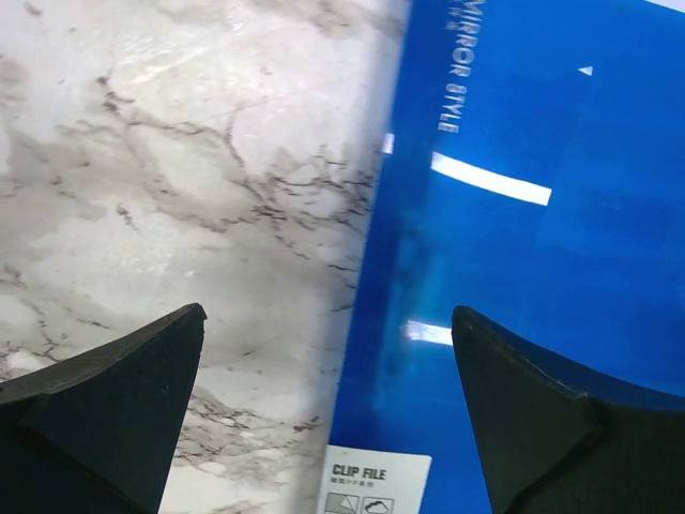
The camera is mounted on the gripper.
Please report the distance between the fingertips and the blue cover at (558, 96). Measure in centimetres.
Answer: 15.2 cm.
